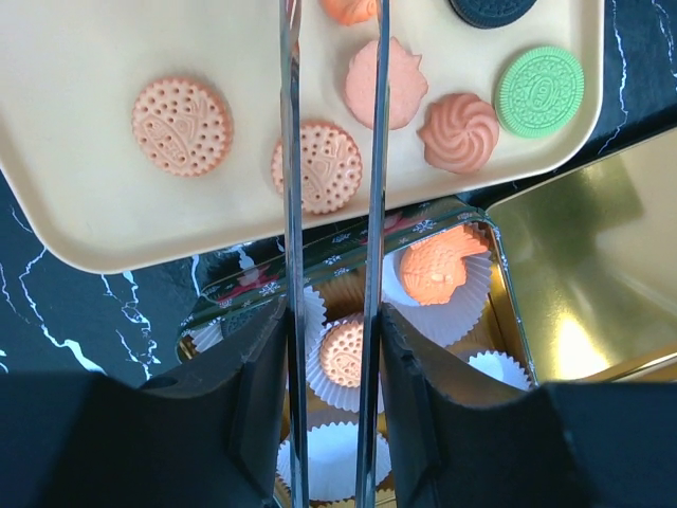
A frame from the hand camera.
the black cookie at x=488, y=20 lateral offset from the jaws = 0.072 m right
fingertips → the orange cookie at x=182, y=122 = 0.127 m
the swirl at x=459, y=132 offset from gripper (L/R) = 0.062 m right
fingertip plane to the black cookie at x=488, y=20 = 0.130 m
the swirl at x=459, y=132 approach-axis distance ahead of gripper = 0.103 m
